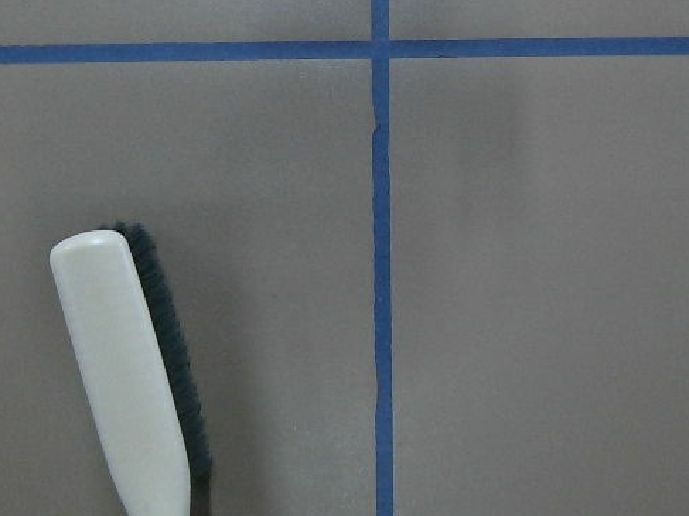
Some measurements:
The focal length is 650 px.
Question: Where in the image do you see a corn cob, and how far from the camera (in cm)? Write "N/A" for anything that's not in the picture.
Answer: N/A

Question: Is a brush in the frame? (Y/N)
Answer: Y

